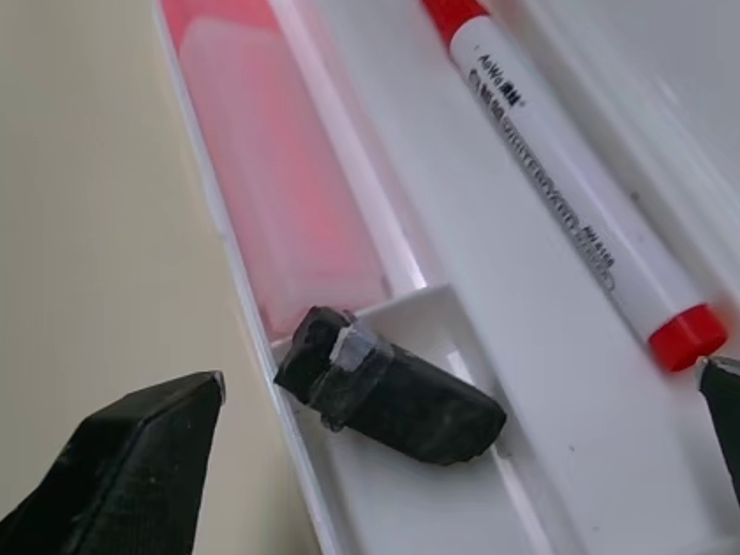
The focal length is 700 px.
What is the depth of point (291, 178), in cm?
14.8
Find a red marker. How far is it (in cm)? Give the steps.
Pixel: (635, 266)
Opposite edges: (530, 179), (583, 141)
Size in the image = sqrt((583 - 530)**2 + (179 - 141)**2) = 65 px
True size ~ 1.4 cm
Depth = focal length * true size / size in the image = 700 * 1.4 / 65 = 15.1 cm
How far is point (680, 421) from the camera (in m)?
0.134
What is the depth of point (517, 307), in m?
0.147
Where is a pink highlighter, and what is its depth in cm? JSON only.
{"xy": [305, 244], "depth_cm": 14.1}
